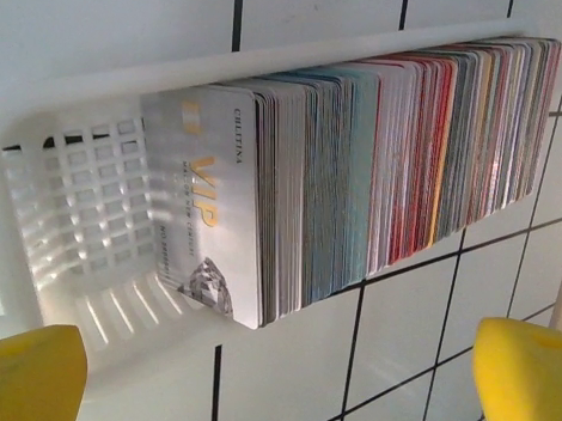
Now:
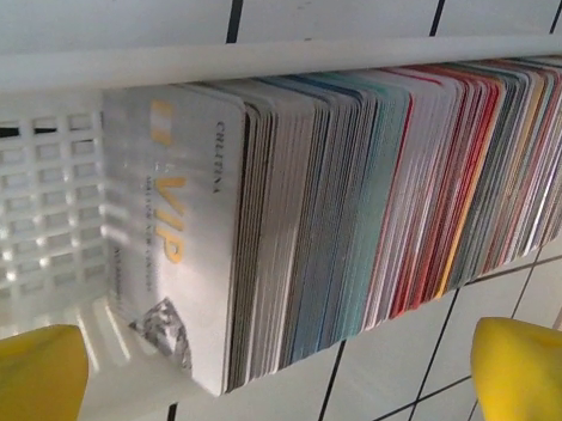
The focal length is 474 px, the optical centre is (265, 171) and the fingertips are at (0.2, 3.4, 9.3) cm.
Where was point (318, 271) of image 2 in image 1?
[324, 222]
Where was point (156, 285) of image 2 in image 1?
[197, 249]
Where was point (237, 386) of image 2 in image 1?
[270, 322]
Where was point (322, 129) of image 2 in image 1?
[313, 108]
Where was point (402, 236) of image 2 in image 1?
[389, 192]
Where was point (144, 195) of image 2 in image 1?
[182, 177]
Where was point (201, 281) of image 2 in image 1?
[233, 237]
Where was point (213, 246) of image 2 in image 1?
[240, 207]
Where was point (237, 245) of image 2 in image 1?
[259, 203]
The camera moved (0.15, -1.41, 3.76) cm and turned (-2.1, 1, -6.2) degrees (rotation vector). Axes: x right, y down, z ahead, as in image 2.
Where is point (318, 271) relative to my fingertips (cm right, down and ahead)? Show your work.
Match in image 1: (324, 222)
Lens distortion: small
Without the rotation = (324, 222) rotated by (2.1, -1, 6.2) degrees = (311, 210)
Parallax in y = 210 - 271 = -61 px
Pixels from centre = 210 - 171 = 39 px
Depth = (focal length * move down - pixels from centre * move ahead) / parallax = (474 * (-1.41) - 39 * 3.76) / (-61) = (-668.34 - 146.64) / (-61) = -814.98 / (-61) = 13.4 cm
Right of the camera = (x - centre x) * depth / focal length = (318 - 265) * 13.4 / 474 = 1.5 cm
Down from the camera = (y - centre y) * depth / focal length = (271 - 171) * 13.4 / 474 = 2.8 cm
Offset = (right, down, depth) - fingertips = (1.5, 2.8, 13.4) - (0.2, 3.4, 9.3) = (1.3, -0.6, 4.1) cm
Between the fingers? no
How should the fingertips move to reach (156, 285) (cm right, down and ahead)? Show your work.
Match in image 1: (197, 249)
Lens distortion: small
Without the rotation = (197, 249) rotated by (2.1, -1, 6.2) degrees = (182, 223)
Parallax in y = 223 - 285 = -62 px
Pixels from centre = 223 - 171 = 52 px
Depth = (focal length * move down - pixels from centre * move ahead) / parallax = (474 * (-1.41) - 52 * 3.76) / (-62) = (-668.34 - 195.52) / (-62) = -863.86 / (-62) = 13.9 cm
Right of the camera = (x - centre x) * depth / focal length = (156 - 265) * 13.9 / 474 = -3.2 cm
Down from the camera = (y - centre y) * depth / focal length = (285 - 171) * 13.9 / 474 = 3.3 cm
Offset = (right, down, depth) - fingertips = (-3.2, 3.3, 13.9) - (0.2, 3.4, 9.3) = (-3.4, -0.1, 4.6) cm
Between the fingers? no
